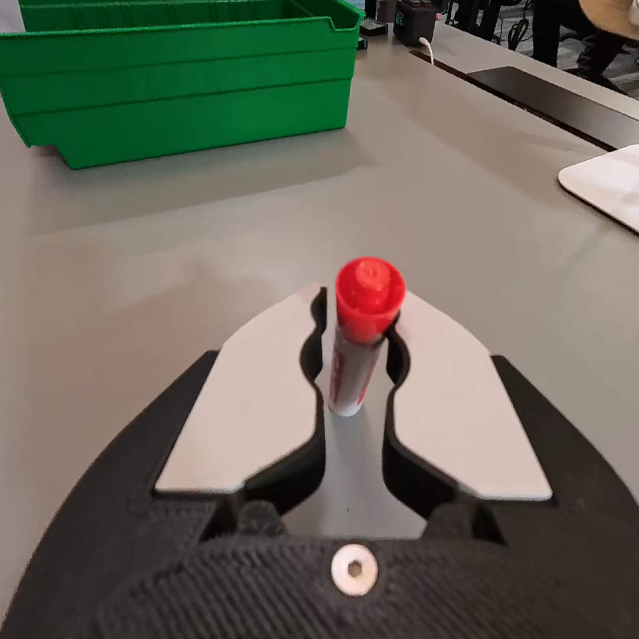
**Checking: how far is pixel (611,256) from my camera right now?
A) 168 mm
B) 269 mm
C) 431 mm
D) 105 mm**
B)

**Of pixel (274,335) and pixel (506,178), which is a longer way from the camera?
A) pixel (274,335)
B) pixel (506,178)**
B)

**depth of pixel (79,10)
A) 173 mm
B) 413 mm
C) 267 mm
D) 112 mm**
B)

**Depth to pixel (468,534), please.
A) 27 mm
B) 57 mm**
B)

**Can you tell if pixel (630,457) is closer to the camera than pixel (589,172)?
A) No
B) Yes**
B)

